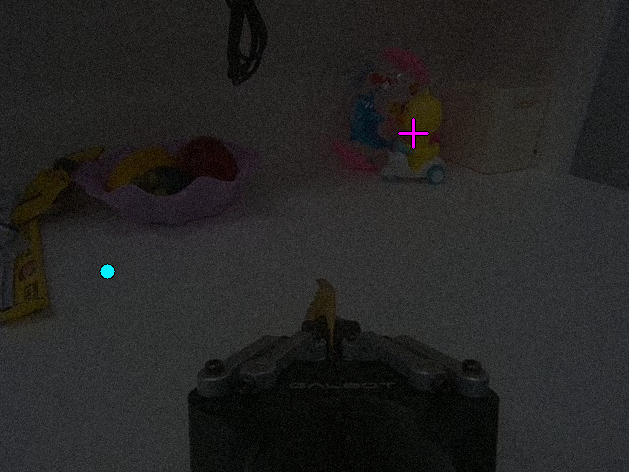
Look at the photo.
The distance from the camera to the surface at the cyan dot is 35.0 cm.
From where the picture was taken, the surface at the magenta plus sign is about 52.0 cm away.
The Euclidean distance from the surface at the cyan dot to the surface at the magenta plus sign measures 40.6 cm.
